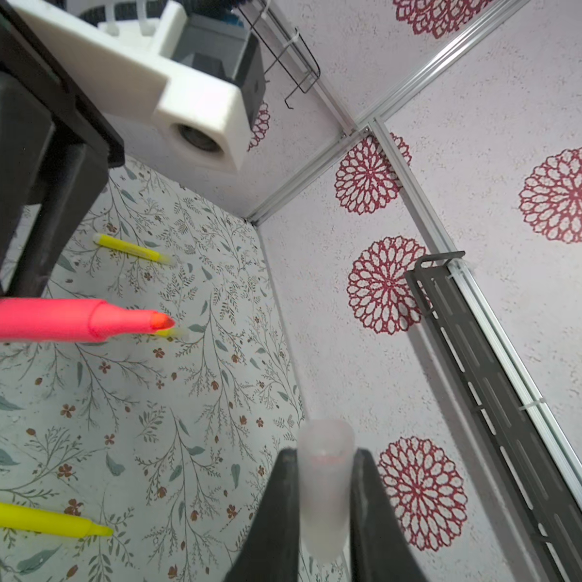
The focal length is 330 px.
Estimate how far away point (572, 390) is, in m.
0.51
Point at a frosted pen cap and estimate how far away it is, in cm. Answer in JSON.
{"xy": [327, 437], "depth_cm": 8.5}
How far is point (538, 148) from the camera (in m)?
0.62
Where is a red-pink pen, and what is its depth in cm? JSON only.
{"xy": [16, 320], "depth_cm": 11.1}
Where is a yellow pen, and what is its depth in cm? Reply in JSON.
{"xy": [107, 241], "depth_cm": 49.6}
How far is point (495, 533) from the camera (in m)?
0.52
